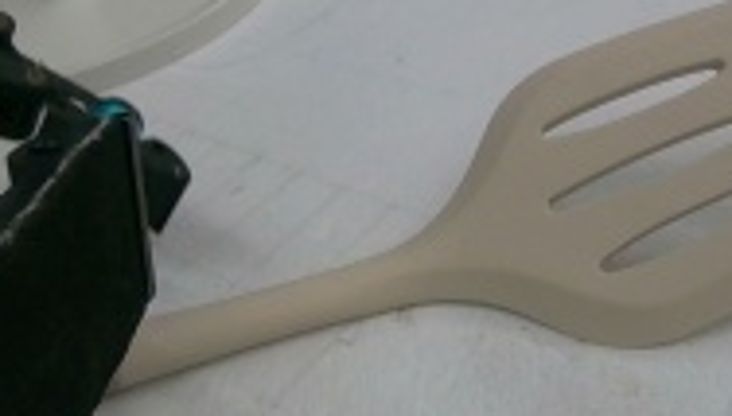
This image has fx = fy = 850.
Input: how far is the spot at pixel 161,122 from the spot at pixel 659,355 in real life
A) 1.4 in
B) 2.5 in
C) 8.0 in
D) 4.5 in
Output: C) 8.0 in
Input: Which one is closer to the lens, the spot at pixel 659,355 or the spot at pixel 161,122, in this image?
A) the spot at pixel 161,122
B) the spot at pixel 659,355
Output: B) the spot at pixel 659,355
Input: At what distance from the camera does the spot at pixel 290,52 appear?
A) 13.7 in
B) 6.7 in
C) 27.8 in
D) 56.6 in
Output: A) 13.7 in
Input: What is the distance between the camera and the spot at pixel 566,114?
A) 2.9 in
B) 8.5 in
C) 5.0 in
Output: B) 8.5 in
